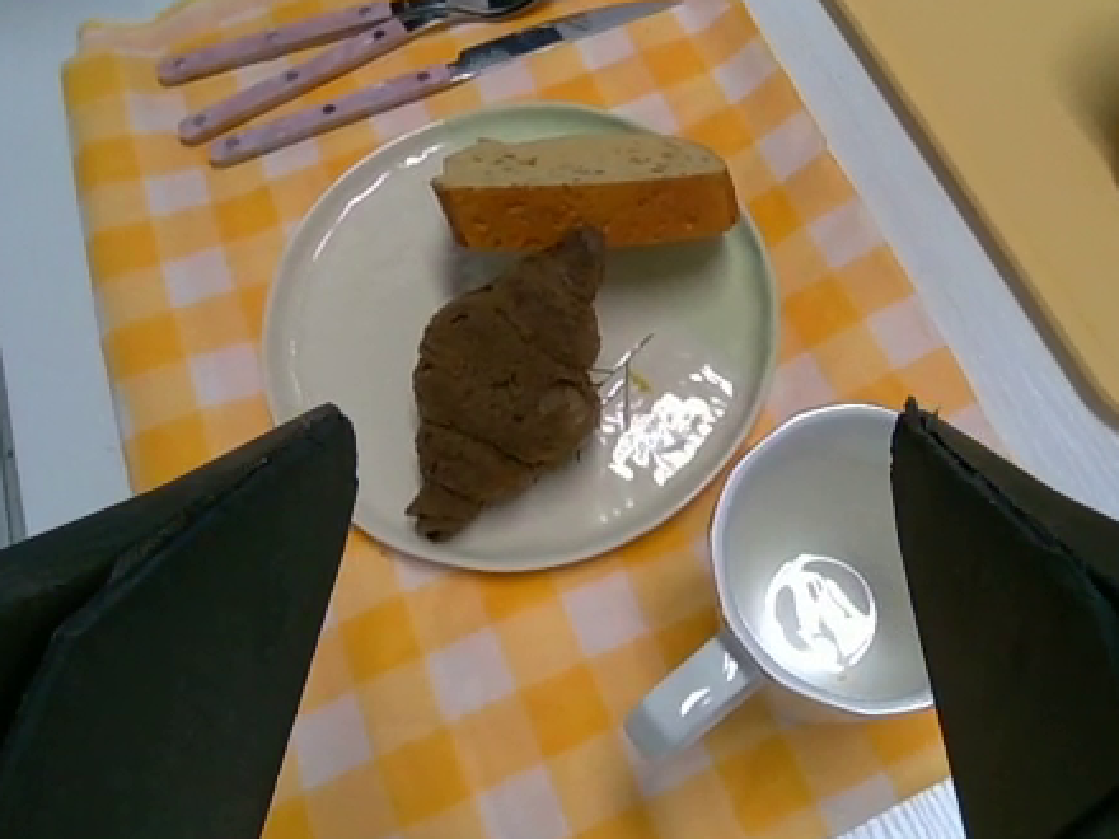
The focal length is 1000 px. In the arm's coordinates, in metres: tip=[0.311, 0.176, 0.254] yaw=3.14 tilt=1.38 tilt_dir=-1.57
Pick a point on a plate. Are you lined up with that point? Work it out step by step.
Plate: pixel (372, 263)
Spot straight below the gripper: (644, 676)
Error right in the picture ≈ -0.119 m
Error up in the picture ≈ 0.167 m
Picture right, in the arm's axes = (cos(yaw), sin(yaw)) = (cos(3.14), sin(3.14)) = (-1.000, 0.002)
Picture up, in the arm's axes = (-sin(yaw), cos(yaw)) = (-0.002, -1.000)
Move = error right * picture right + error up * picture up = -0.119 * (-1.000, 0.002) + 0.167 * (-0.002, -1.000) = (0.119, -0.167) m
Goal = tip + move = (0.311, 0.176) + (0.119, -0.167) = (0.430, 0.009) m
Length of the move = sqrt(0.119^2 + (-0.167)^2) = 0.205 m
Lined up (within 0.02 m)? 0.205 >= 0.02, so no
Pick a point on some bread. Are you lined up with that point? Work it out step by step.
Bread: pixel (631, 186)
Spot straight below the gripper: (644, 676)
Error right in the picture ≈ -0.006 m
Error up in the picture ≈ 0.159 m
Picture right, in the arm's axes = (cos(yaw), sin(yaw)) = (cos(3.14), sin(3.14)) = (-1.000, 0.002)
Picture up, in the arm's axes = (-sin(yaw), cos(yaw)) = (-0.002, -1.000)
Move = error right * picture right + error up * picture up = -0.006 * (-1.000, 0.002) + 0.159 * (-0.002, -1.000) = (0.006, -0.159) m
Goal = tip + move = (0.311, 0.176) + (0.006, -0.159) = (0.317, 0.017) m
Length of the move = sqrt(0.006^2 + (-0.159)^2) = 0.159 m
Lined up (within 0.02 m)? 0.159 >= 0.02, so no
